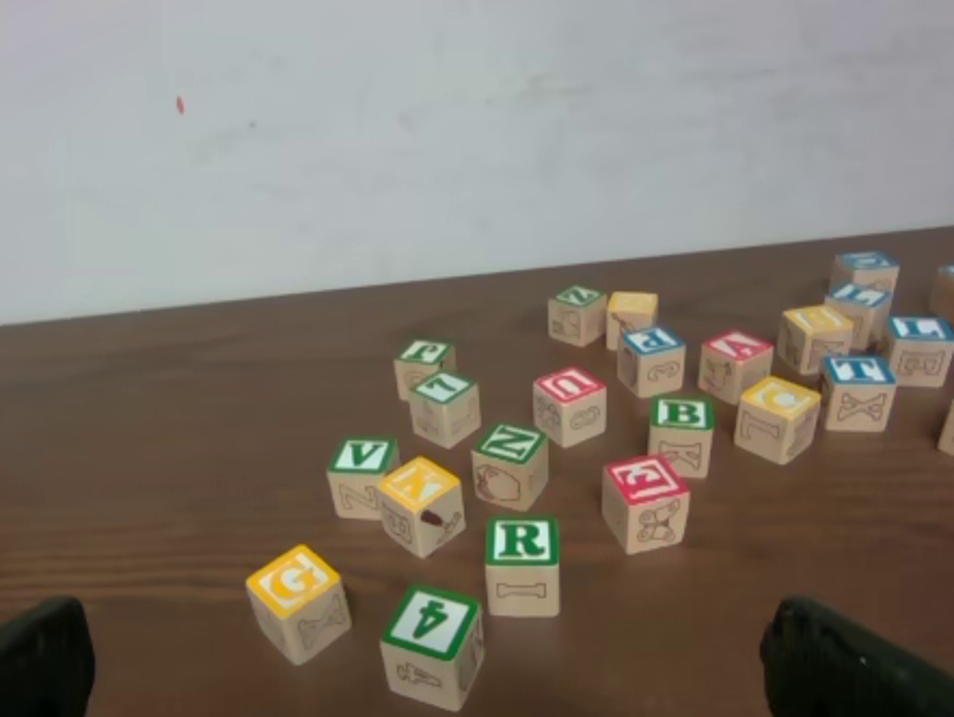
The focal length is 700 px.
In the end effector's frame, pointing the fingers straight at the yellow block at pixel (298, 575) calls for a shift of 5cm left and 13cm down.
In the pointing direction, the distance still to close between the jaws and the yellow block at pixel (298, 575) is 16cm.
